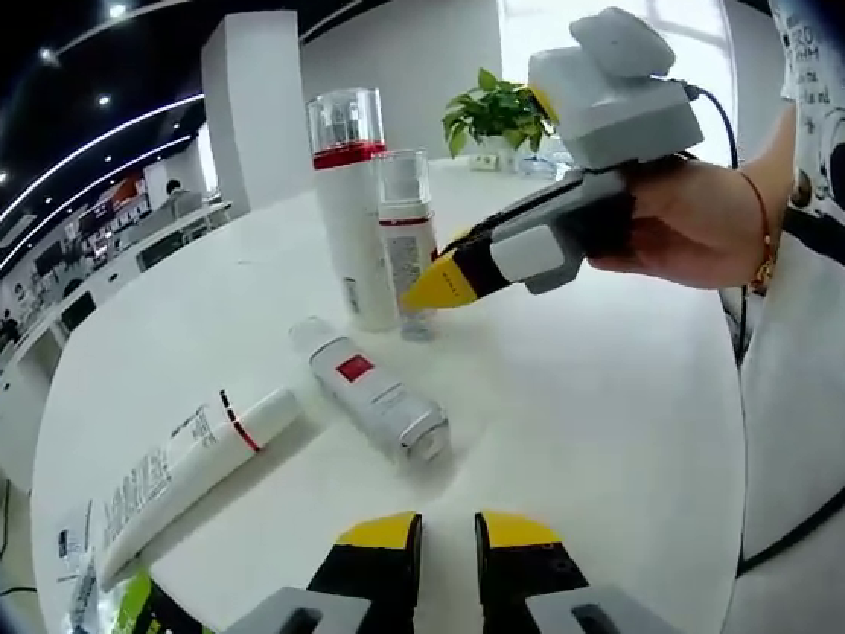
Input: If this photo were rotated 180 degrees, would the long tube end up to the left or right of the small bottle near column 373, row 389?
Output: Right.
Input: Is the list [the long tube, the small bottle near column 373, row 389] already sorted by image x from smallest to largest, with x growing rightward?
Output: Yes.
